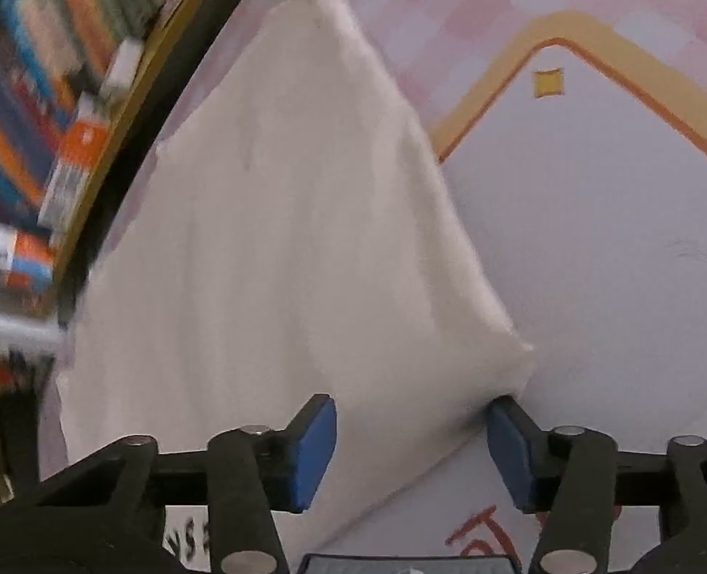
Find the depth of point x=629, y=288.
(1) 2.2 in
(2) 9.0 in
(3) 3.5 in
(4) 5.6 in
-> (4)
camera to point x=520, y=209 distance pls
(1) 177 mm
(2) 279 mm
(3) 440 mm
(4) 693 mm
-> (1)
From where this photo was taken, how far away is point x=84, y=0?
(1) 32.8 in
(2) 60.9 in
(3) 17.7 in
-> (3)
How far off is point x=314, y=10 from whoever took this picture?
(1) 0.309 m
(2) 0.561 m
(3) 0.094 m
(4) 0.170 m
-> (1)
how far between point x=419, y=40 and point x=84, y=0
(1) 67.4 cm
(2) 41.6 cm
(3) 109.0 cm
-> (2)
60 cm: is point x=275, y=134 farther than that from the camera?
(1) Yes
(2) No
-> (2)
